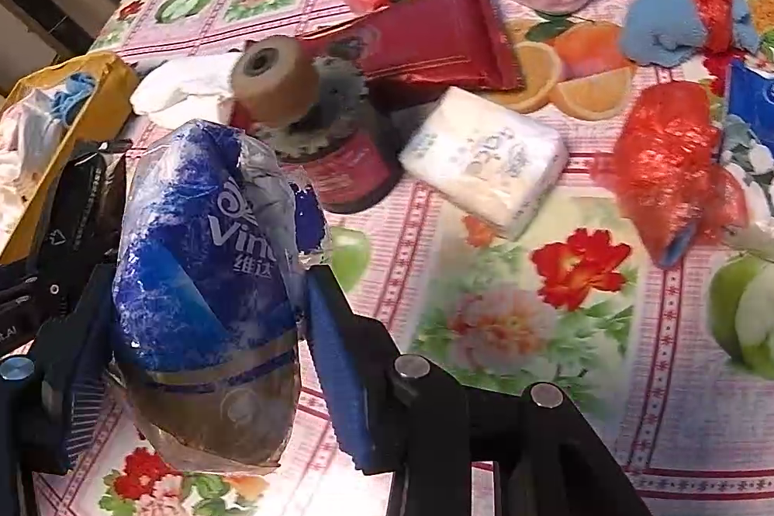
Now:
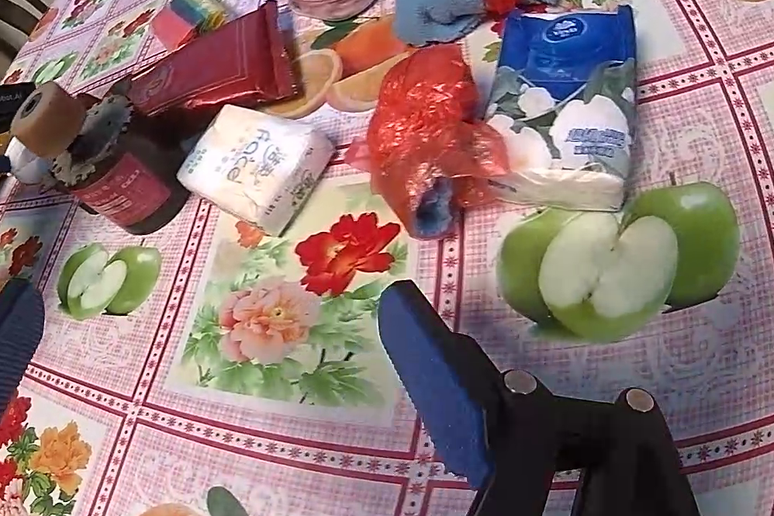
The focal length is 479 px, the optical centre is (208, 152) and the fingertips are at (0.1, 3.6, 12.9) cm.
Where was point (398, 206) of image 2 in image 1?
[651, 236]
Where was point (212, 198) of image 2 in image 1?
[439, 187]
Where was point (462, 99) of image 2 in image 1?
[711, 144]
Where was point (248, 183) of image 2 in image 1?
[494, 182]
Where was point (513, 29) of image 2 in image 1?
[738, 79]
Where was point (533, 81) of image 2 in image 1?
[760, 138]
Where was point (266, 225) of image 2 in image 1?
[509, 229]
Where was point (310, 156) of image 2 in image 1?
[555, 162]
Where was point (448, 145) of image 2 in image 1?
[709, 189]
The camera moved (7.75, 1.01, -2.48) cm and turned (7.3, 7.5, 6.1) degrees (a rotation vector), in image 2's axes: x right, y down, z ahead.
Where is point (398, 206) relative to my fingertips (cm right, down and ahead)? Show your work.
Same point in image 1: (651, 236)
Lens distortion: too large to triangulate
Estimated depth: about 14.7 cm
Right of the camera: about 6.2 cm
Down from the camera: about 1.8 cm
Offset = (right, down, depth) - fingertips = (6.2, 1.8, 14.7) - (0.1, 3.6, 12.9) = (6.1, -1.8, 1.8) cm
If I closed now, would that point be between the fingertips? no
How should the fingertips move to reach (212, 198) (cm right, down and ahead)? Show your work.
Same point in image 1: (439, 187)
Lens distortion: too large to triangulate
Estimated depth: about 21.8 cm
Right of the camera = (x - centre x) * depth / focal length = (212 - 208) * 21.8 / 479 = 0.2 cm
Down from the camera = (y - centre y) * depth / focal length = (198 - 152) * 21.8 / 479 = 2.1 cm
Offset = (right, down, depth) - fingertips = (0.2, 2.1, 21.8) - (0.1, 3.6, 12.9) = (0.1, -1.5, 8.9) cm
If I closed now, would that point be between the fingertips? no
